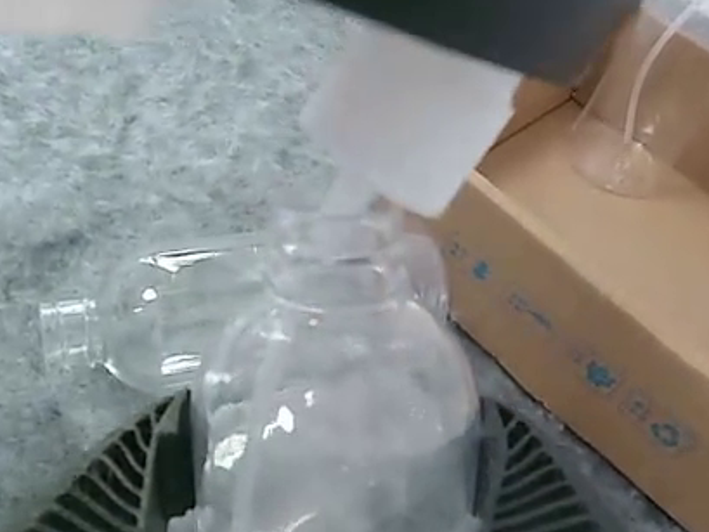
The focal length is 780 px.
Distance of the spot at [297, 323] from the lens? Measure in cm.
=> Its depth is about 11.9 centimetres.
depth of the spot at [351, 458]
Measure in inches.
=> It's roughly 4.5 inches from the lens.
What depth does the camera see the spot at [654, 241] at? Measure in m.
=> It's roughly 0.357 metres from the lens.
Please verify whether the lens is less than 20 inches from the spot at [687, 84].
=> yes
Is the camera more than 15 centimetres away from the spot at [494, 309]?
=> yes
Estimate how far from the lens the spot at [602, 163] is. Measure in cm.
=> Roughly 36.9 centimetres.
